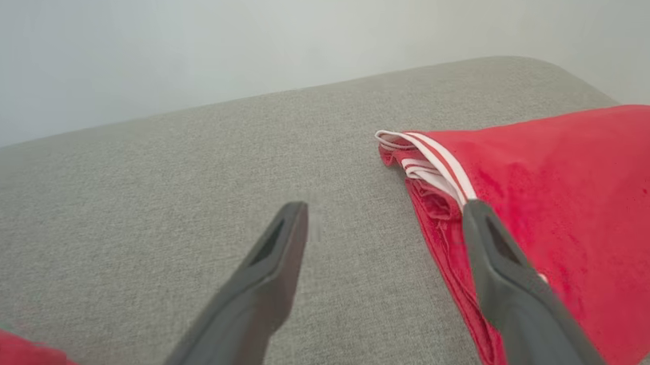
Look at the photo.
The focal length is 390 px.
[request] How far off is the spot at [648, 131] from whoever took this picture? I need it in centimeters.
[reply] 19.1 centimeters
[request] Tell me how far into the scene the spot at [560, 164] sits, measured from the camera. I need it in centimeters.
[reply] 18.7 centimeters
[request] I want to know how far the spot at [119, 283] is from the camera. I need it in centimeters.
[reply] 22.6 centimeters
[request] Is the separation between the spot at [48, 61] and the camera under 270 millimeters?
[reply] No
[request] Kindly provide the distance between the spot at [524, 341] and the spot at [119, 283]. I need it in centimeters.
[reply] 21.4 centimeters
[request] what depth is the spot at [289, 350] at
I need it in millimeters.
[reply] 177 millimeters
